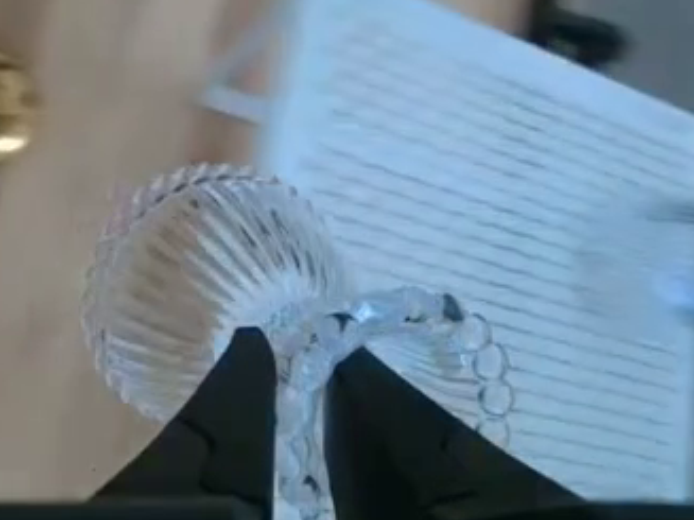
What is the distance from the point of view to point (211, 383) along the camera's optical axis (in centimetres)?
8.2

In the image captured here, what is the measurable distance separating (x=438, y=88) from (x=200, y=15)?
0.598ft

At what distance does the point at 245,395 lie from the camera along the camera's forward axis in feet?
0.26

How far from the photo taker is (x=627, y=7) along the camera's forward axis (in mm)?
580

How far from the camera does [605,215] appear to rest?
32.2 cm

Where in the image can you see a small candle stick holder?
(200, 296)

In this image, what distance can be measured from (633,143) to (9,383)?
1.045 feet

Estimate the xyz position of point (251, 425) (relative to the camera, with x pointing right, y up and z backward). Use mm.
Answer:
(-10, -17, -72)

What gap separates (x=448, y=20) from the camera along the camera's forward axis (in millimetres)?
289

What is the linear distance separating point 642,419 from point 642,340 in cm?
3.4

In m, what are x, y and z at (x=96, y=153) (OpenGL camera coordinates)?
(-0.137, 0.058, -0.360)

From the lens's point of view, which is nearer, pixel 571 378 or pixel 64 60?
pixel 571 378

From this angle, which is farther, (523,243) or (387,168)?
(523,243)

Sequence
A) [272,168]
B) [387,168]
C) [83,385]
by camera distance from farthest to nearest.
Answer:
[83,385] → [387,168] → [272,168]

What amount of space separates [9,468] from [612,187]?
31.6 cm

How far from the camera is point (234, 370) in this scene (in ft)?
0.28

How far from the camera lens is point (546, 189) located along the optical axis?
307mm

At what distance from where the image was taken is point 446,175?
0.28m
